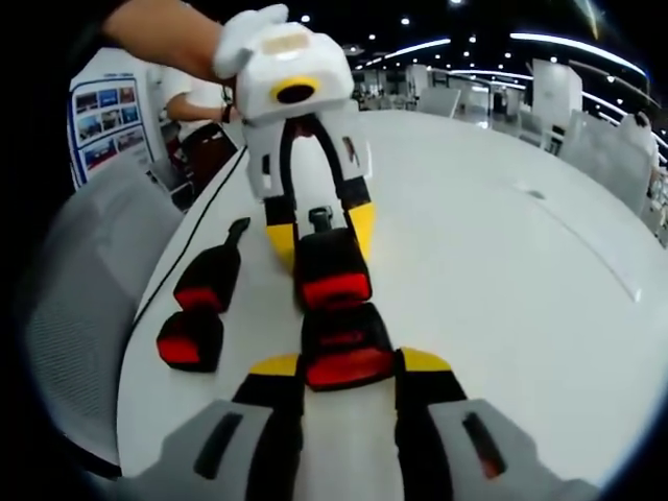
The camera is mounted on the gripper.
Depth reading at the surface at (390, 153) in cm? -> about 44cm
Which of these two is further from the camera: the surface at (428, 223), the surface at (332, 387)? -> the surface at (428, 223)
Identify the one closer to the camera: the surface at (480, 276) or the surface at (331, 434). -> the surface at (331, 434)
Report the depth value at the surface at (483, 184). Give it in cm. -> about 30cm
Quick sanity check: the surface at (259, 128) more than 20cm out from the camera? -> no
